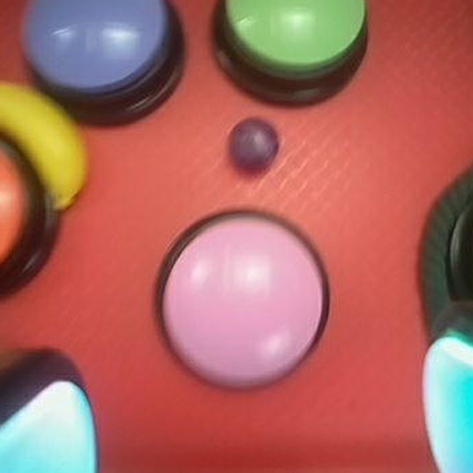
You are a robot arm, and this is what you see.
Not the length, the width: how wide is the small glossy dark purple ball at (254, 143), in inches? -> Somewhere near 1.0 in.
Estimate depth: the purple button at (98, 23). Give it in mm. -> 220 mm, roughly.
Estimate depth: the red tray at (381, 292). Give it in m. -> I'd say 0.238 m.
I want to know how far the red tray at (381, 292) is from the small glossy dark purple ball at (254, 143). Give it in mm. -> About 103 mm, straight-line.
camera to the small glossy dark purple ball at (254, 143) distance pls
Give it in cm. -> That's 22.6 cm.
